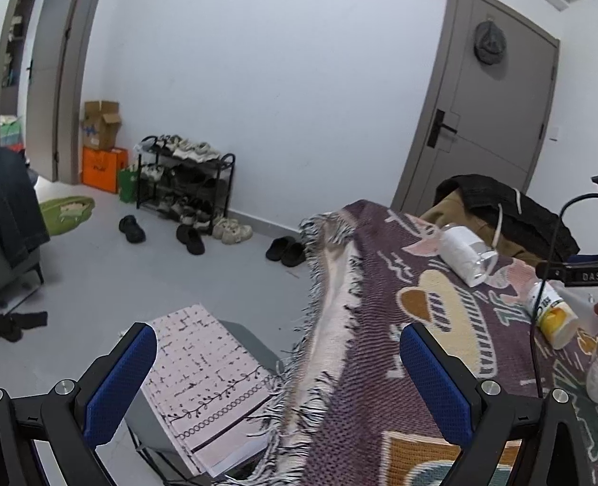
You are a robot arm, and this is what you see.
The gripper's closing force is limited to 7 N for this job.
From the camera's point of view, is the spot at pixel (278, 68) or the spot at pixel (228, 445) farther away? That's the spot at pixel (278, 68).
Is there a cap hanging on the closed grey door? Yes, there is.
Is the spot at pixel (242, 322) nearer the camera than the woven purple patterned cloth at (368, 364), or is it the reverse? The woven purple patterned cloth at (368, 364) is the nearer one.
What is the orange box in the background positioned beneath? The orange box is beneath an open brown cardboard box.
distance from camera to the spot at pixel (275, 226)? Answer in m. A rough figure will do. It's roughly 2.0 m from the lens.
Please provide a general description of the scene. The photo shows an indoor room with pale walls, a grey floor and a closed grey door. A surface draped with a fringed, patterned textile holds several containers, while footwear sits on and around a black rack by the wall. Two dark gripper fingers with blue pads are visible in the foreground.
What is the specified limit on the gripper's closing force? 7 N
